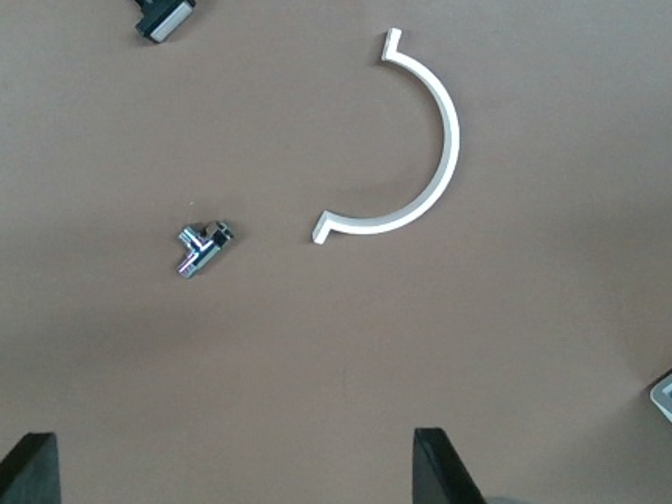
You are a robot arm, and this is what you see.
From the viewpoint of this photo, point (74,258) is 21.3 in away.
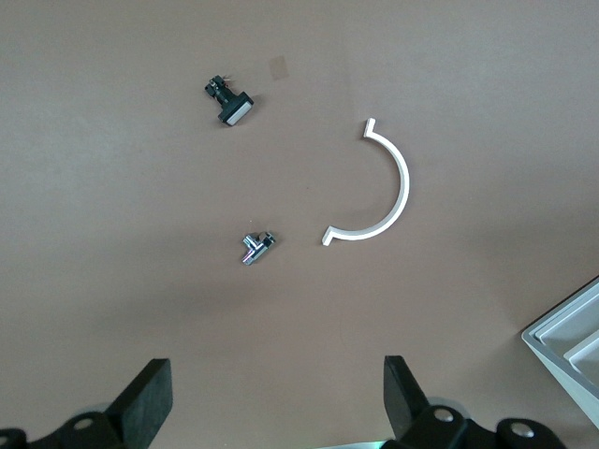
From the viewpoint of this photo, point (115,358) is 23.9 in away.
